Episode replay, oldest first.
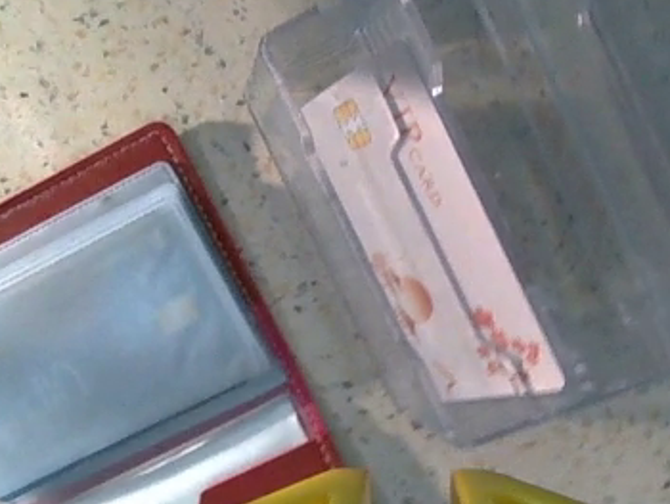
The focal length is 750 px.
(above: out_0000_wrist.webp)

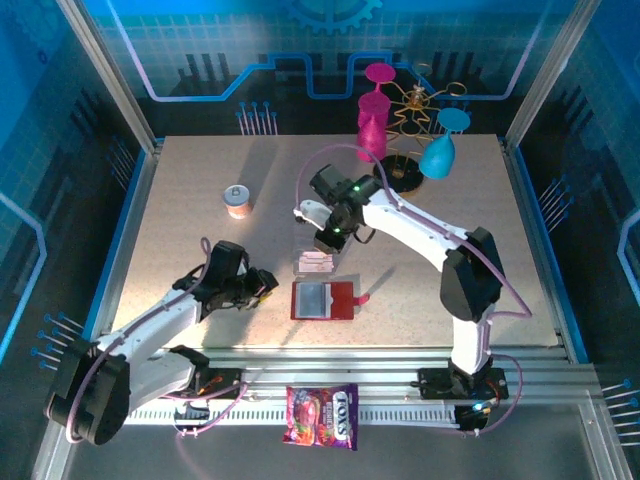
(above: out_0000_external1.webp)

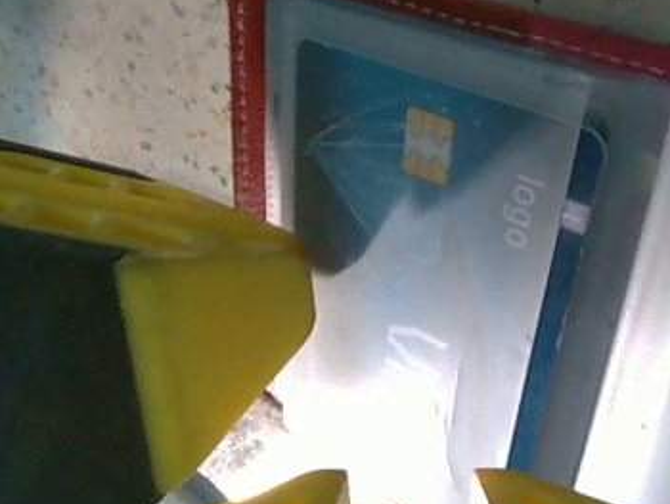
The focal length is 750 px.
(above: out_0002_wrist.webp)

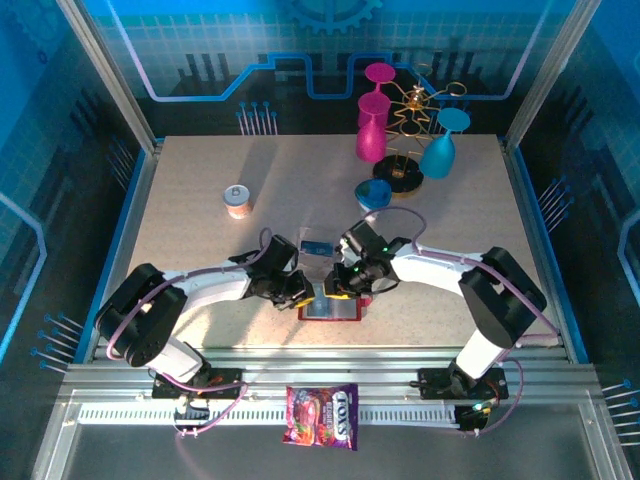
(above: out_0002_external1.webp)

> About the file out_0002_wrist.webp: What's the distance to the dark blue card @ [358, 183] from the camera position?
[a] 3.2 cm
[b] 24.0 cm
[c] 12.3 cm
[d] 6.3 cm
c
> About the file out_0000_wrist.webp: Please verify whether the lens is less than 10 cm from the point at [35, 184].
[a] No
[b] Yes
a
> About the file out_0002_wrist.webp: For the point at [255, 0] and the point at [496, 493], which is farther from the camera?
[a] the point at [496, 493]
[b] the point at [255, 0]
b
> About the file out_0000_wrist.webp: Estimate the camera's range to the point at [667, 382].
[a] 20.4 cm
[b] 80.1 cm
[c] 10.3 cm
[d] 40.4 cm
a
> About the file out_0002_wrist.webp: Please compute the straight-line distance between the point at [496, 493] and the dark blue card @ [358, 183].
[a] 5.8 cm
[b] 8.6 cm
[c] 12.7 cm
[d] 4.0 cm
a
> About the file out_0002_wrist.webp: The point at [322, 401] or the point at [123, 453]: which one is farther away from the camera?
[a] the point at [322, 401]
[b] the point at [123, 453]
a
